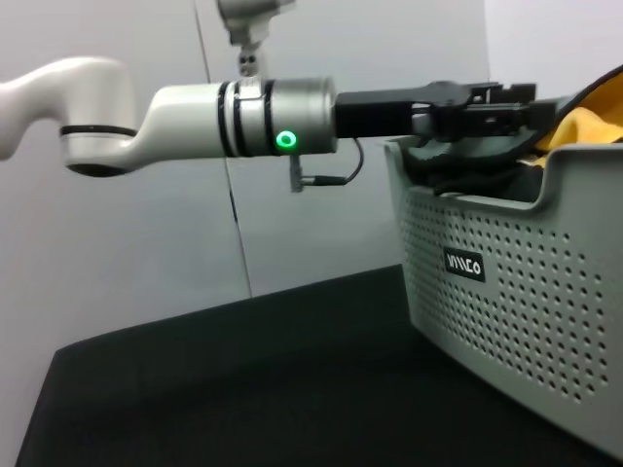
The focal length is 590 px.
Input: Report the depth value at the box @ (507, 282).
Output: 402 mm, roughly.
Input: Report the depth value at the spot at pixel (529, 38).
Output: 759 mm, roughly.
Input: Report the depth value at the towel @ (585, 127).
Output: 410 mm, roughly.
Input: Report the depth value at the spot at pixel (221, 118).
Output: 403 mm, roughly.
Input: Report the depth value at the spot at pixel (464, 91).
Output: 400 mm, roughly.
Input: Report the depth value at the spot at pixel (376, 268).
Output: 826 mm, roughly.
